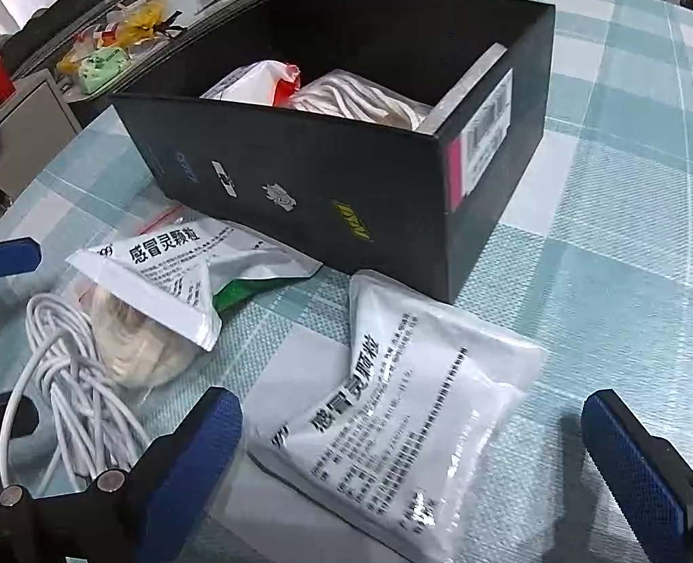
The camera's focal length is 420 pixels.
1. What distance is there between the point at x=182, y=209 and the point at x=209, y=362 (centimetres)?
9.7 cm
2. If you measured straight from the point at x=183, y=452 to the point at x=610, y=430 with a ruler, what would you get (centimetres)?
10.1 cm
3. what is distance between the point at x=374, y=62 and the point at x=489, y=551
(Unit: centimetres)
23.1 cm
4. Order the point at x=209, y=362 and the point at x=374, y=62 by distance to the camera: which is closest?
the point at x=209, y=362
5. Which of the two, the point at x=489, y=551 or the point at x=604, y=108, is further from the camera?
the point at x=604, y=108
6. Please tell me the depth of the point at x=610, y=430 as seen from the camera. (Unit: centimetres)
8.3 cm
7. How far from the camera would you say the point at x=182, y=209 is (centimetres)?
21.2 cm
